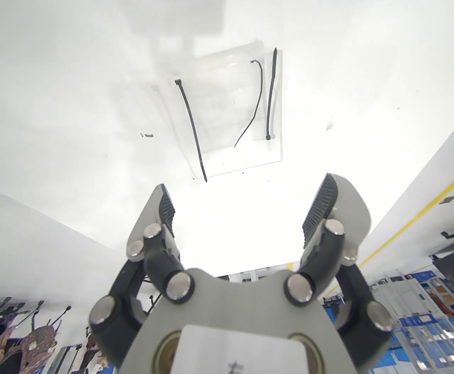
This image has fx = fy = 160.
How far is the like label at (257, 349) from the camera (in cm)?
4.5
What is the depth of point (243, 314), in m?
0.052
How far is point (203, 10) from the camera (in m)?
0.112
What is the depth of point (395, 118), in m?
0.190
